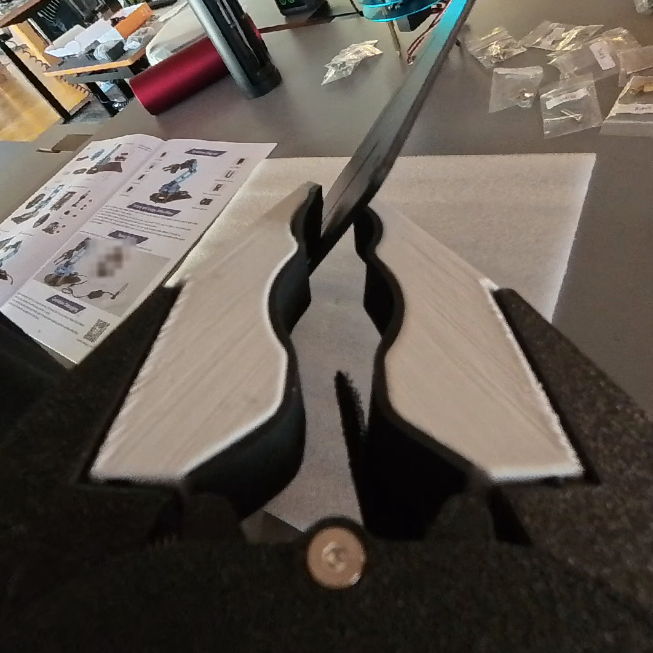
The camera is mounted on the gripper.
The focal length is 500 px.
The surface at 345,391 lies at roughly 292 mm from the camera.
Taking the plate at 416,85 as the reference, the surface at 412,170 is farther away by 270 mm.
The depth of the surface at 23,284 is 557 mm.
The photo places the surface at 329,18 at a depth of 668 mm.
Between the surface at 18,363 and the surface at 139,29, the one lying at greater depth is the surface at 139,29.
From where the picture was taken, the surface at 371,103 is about 477 mm away.
